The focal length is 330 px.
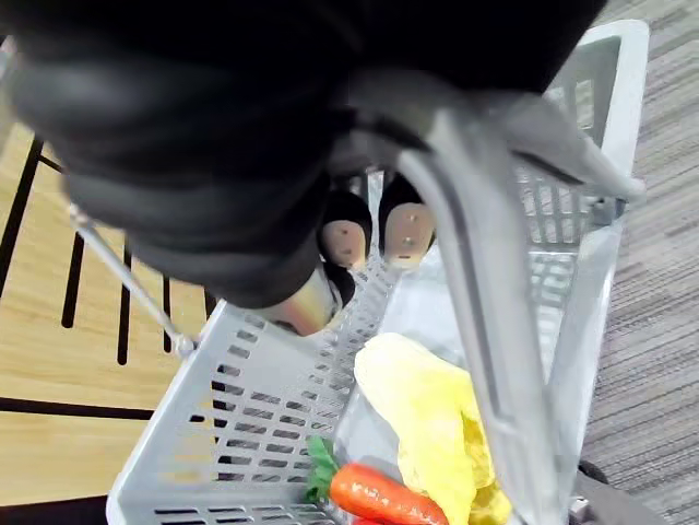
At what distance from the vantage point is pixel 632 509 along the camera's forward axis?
0.13m

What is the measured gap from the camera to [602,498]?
0.13 metres

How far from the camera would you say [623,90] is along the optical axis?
0.17m

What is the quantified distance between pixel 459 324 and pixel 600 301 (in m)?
0.11

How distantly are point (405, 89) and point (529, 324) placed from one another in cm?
4.9

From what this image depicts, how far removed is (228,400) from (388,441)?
0.16m

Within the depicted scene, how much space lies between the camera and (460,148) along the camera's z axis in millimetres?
55

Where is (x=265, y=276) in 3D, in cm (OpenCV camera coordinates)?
(-1.6, 0.0, 7.1)

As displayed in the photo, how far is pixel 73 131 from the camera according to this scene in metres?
0.04

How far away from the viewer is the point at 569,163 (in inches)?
3.26

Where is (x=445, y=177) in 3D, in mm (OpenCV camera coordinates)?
(18, -17, 57)

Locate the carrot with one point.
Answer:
(382,498)

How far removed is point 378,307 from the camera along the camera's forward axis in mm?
383

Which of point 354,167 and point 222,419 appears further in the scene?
point 222,419

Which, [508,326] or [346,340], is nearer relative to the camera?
[508,326]

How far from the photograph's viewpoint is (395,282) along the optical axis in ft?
1.30

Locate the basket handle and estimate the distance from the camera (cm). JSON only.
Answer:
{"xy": [481, 294], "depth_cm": 6.2}

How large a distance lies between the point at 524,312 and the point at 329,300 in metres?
0.06

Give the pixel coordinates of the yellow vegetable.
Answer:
[421, 411]
